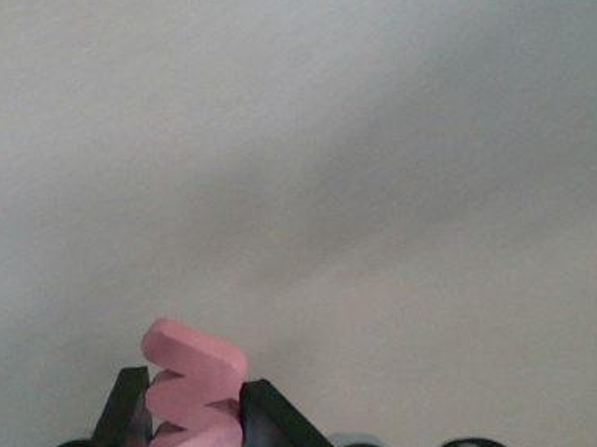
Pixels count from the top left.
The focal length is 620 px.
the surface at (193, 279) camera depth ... 22.7 centimetres.
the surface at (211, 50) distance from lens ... 21.0 centimetres.
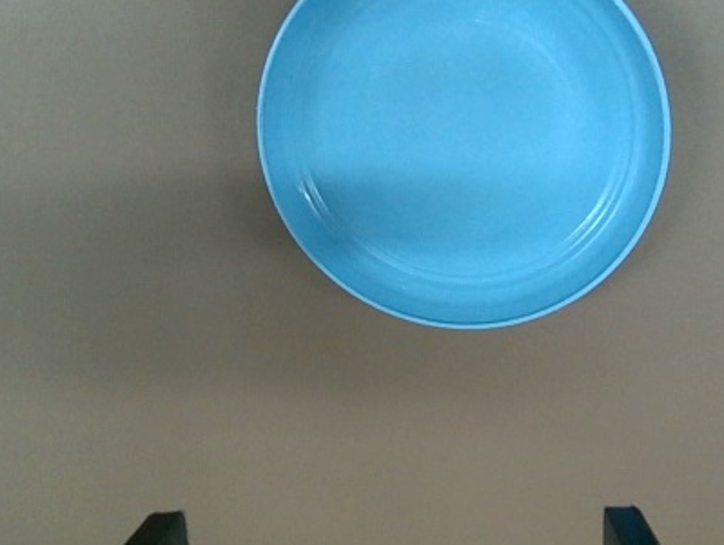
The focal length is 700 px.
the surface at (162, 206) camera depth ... 41.0 centimetres.
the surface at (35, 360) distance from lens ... 48.4 centimetres.
